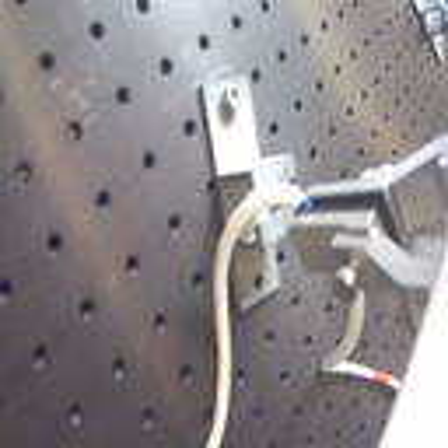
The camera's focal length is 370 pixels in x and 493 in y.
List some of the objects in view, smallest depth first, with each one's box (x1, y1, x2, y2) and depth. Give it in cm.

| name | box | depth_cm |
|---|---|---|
| beige cable | [206, 182, 304, 448] | 13.7 |
| silver metal bracket | [203, 77, 298, 312] | 18.3 |

